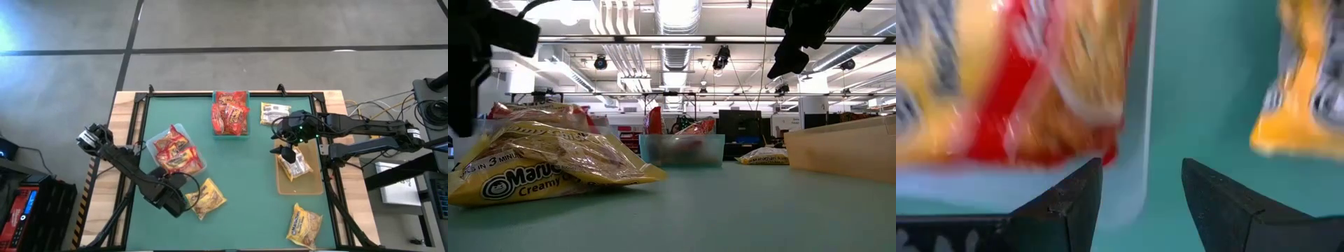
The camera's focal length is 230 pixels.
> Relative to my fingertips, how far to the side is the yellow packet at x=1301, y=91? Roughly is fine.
right 67 millimeters
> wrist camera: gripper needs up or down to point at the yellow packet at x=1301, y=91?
up
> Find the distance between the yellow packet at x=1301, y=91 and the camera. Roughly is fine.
96 millimeters
